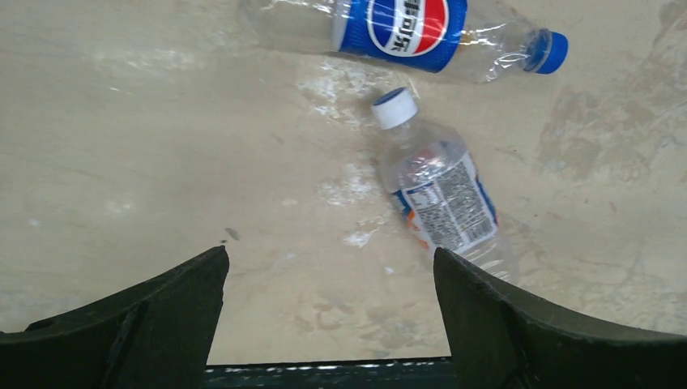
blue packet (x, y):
not in the image
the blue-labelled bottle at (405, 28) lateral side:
right
